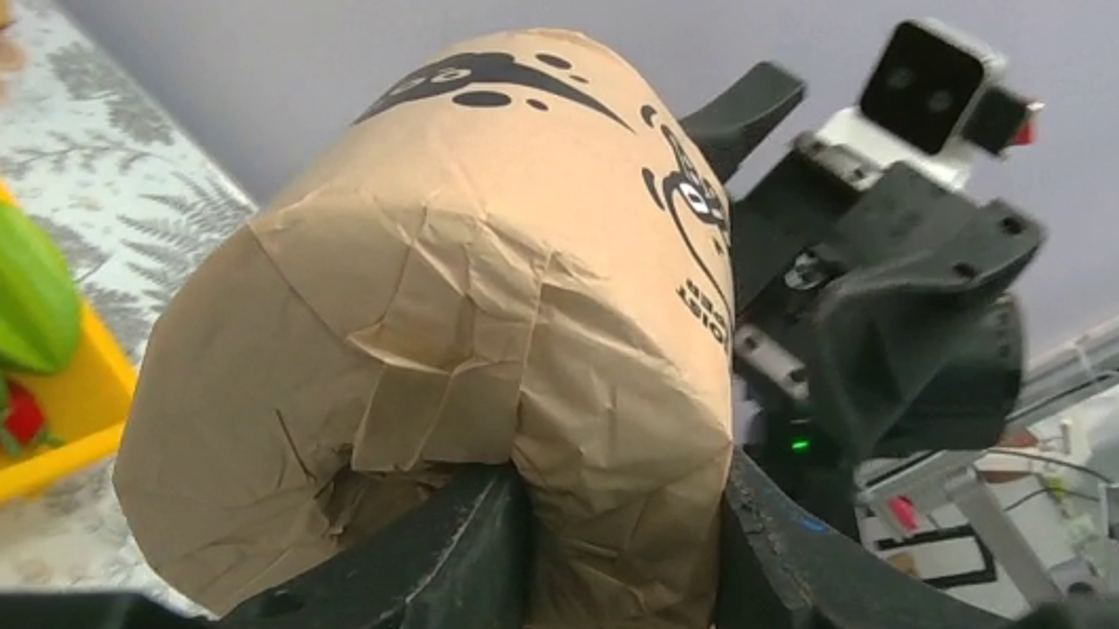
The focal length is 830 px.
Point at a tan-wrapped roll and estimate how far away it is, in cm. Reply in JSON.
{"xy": [488, 279], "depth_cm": 10.3}
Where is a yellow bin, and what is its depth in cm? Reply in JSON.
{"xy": [85, 402], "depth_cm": 41.1}
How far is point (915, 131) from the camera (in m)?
0.32
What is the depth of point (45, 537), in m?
0.40
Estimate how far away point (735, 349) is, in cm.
29.1
